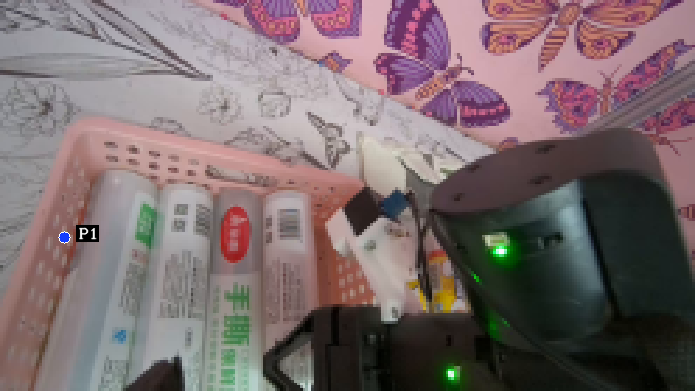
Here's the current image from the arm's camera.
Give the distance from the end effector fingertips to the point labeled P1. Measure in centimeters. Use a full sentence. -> The gap from the gripper tips to the point labeled P1 is around 20.5 cm.
